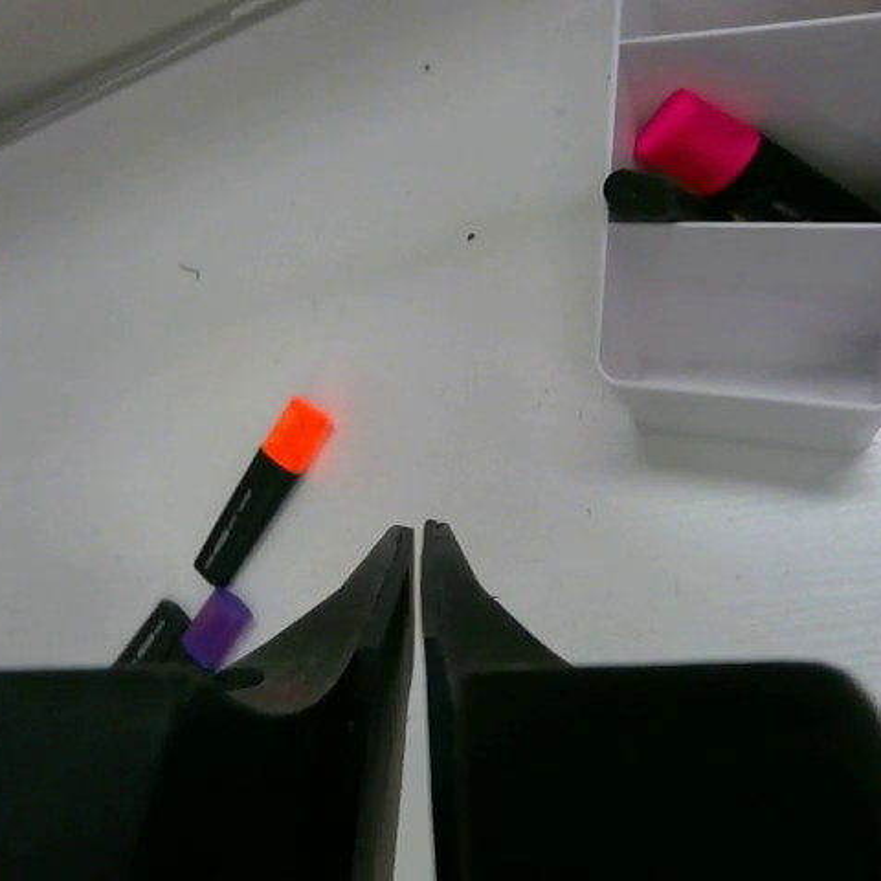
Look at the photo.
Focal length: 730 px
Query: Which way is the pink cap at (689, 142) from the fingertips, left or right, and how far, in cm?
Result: Something like 8.6cm right.
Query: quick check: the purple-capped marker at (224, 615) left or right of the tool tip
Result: Left!
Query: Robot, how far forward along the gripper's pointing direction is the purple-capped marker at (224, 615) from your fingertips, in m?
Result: That'd be 0.084m.
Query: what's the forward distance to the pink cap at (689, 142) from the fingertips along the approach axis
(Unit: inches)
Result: Looks like 5.8in.
